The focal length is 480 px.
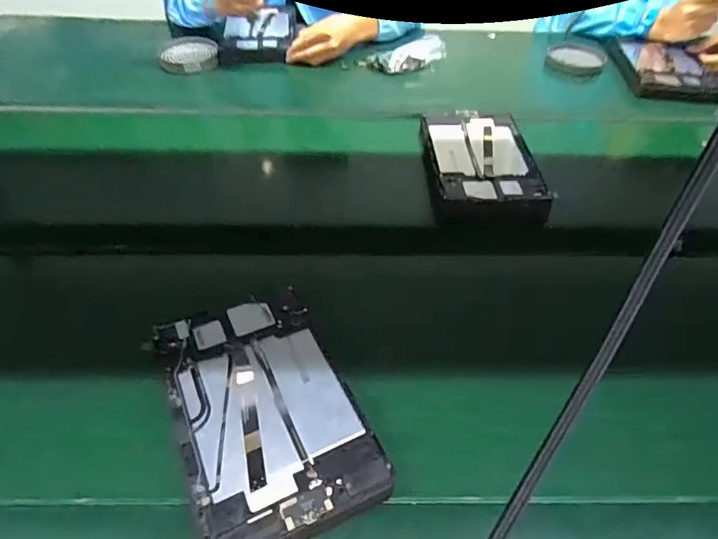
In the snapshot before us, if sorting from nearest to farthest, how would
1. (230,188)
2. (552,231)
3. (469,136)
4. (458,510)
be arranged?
(458,510)
(552,231)
(469,136)
(230,188)

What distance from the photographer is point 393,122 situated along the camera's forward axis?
1.003 metres

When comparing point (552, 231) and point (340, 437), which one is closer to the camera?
point (340, 437)

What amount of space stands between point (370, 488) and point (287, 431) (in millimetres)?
85

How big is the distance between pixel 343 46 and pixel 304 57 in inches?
3.10

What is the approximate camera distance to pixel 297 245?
65.7 cm

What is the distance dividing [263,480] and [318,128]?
843mm

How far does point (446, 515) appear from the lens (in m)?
0.394

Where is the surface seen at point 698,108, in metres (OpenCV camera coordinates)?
(0.611, -0.290, 0.861)

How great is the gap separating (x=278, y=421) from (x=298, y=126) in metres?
0.806

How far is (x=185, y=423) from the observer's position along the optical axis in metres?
0.418

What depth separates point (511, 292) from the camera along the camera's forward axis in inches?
25.55

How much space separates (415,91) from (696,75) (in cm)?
51.4

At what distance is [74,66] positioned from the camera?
109.3 centimetres

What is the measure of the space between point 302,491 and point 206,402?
0.123 m

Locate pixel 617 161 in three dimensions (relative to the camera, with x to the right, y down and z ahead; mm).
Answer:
(480, -200, 889)

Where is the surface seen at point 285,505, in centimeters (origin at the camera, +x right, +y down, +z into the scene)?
(-5.7, 18.2, 36.9)

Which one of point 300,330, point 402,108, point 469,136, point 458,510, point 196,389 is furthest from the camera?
point 402,108

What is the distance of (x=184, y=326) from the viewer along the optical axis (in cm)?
49.7

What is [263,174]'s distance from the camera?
1.093m

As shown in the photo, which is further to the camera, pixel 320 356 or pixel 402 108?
pixel 402 108

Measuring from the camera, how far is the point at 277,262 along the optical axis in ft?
2.161

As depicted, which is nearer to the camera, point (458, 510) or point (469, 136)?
point (458, 510)
